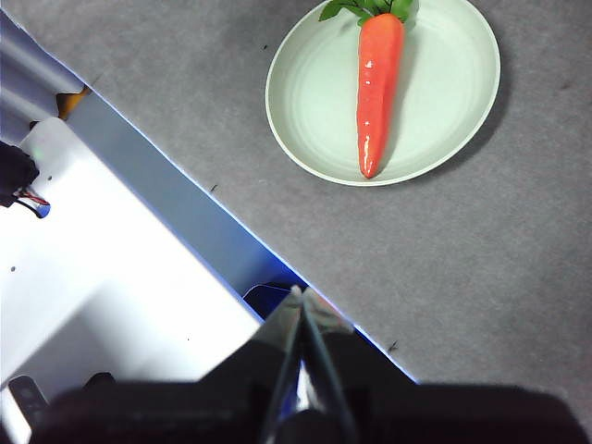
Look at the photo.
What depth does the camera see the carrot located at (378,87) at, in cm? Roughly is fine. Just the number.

35

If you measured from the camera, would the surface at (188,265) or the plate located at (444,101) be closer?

plate located at (444,101)

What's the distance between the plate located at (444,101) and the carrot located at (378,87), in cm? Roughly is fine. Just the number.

6

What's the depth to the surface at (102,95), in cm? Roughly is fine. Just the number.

47

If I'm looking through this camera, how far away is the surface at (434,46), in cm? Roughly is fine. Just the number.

37

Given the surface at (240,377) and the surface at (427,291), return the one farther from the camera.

surface at (427,291)

